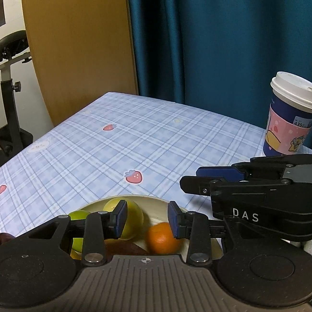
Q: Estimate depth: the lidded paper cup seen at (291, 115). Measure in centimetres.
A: Looks like 16.9 cm.
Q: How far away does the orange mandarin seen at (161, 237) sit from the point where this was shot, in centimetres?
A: Looks like 14.3 cm.
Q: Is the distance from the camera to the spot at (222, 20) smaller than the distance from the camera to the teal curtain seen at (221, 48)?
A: yes
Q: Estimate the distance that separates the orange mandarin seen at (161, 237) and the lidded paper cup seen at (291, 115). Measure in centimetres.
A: About 20.2 cm apart.
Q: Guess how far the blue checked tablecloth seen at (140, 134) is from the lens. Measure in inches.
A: 12.5 in.
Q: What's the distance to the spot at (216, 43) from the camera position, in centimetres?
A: Close to 30.8 cm.
